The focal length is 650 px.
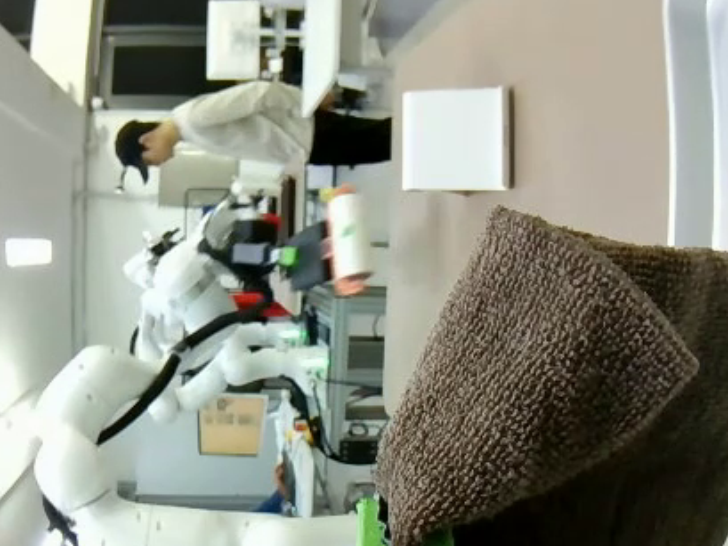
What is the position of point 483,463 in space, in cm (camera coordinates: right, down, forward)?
(2.2, 3.3, 11.0)

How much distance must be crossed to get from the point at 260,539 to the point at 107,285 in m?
5.218

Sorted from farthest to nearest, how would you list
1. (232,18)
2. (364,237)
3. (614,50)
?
(232,18) > (364,237) > (614,50)

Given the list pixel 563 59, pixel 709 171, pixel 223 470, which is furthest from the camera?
pixel 223 470

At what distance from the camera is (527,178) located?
2.002 feet

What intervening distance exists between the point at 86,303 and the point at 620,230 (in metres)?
5.700

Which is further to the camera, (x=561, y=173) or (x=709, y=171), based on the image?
(x=561, y=173)

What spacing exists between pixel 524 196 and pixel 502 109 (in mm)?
94

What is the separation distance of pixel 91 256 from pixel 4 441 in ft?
7.608

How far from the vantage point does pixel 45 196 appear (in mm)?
4515

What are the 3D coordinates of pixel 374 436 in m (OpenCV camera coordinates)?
(0.048, 0.612, 2.393)

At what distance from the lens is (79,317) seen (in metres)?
5.440

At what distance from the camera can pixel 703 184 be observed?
1.172ft

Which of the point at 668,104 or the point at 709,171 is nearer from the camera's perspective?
the point at 709,171

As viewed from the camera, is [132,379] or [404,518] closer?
[404,518]

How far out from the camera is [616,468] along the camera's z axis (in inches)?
5.21

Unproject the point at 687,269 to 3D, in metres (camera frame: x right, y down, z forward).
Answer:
(0.069, -0.002, 0.127)

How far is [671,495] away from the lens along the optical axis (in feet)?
0.454

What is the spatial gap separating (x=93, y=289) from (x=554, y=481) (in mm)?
5930

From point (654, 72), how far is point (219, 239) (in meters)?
0.725

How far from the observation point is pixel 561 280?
0.110 m

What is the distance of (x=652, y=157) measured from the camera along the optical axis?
1.377ft

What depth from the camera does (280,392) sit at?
3.077m
